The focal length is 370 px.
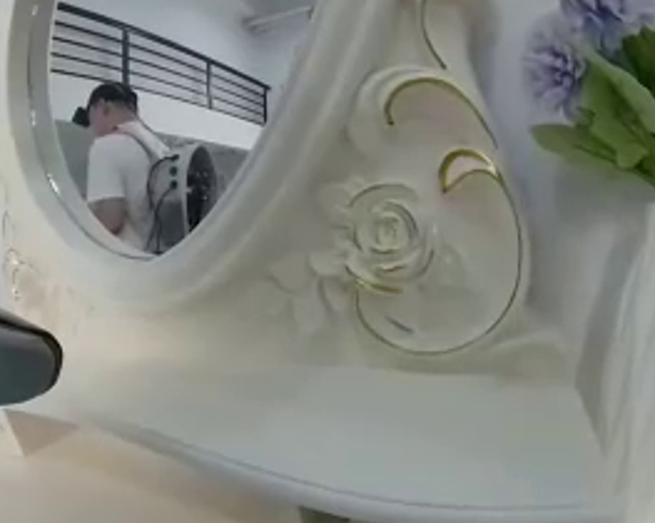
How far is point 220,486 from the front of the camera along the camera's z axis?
0.936ft

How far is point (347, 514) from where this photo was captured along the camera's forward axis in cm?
13.6

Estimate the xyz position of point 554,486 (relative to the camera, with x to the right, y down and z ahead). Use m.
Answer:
(0.095, 0.093, 0.120)

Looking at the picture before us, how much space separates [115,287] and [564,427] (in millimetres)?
406

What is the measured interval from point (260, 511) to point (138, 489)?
0.131 meters

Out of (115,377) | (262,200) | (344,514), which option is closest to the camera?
(344,514)

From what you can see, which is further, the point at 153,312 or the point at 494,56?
the point at 153,312

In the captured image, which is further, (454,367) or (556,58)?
(454,367)

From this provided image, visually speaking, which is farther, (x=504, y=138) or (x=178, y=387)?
(x=178, y=387)

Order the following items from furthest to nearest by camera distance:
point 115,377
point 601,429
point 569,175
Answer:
point 115,377, point 569,175, point 601,429

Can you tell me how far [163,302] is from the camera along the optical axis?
0.343m

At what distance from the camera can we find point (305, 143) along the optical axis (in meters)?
0.260

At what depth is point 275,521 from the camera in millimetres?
233

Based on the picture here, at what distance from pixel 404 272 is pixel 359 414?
93mm

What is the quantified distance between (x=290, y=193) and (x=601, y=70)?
198 mm

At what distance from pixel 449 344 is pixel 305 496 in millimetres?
140

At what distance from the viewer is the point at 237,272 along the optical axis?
1.006ft

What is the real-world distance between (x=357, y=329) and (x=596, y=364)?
0.168 m

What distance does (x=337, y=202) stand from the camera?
26.6 centimetres

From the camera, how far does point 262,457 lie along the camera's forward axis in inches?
6.97

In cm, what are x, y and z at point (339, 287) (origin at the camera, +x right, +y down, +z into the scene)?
(0.8, 1.8, 27.3)

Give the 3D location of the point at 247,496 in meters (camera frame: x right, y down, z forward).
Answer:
(-0.073, 0.183, 0.267)

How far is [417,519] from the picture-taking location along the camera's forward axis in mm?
122
